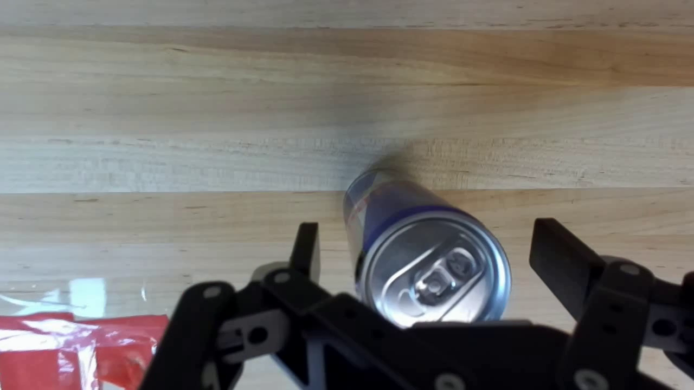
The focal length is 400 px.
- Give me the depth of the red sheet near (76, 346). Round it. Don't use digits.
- eleven inches
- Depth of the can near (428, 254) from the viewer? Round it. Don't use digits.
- five inches
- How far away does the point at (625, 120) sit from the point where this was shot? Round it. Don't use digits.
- ten inches
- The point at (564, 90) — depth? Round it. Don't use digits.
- ten inches
